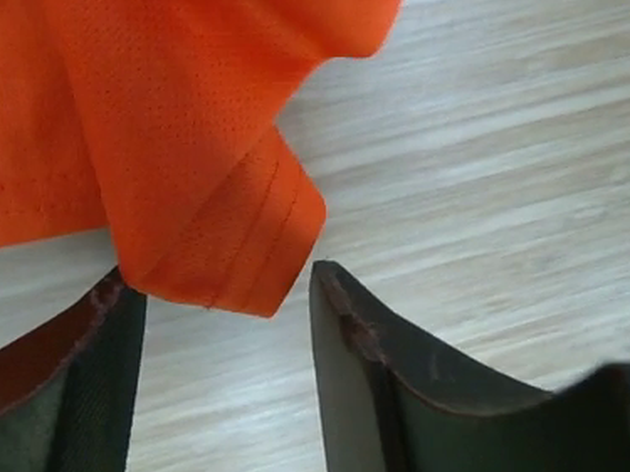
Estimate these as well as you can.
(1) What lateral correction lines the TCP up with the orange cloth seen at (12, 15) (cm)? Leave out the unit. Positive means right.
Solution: -3.9
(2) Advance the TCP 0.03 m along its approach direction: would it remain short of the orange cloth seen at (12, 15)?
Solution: nope
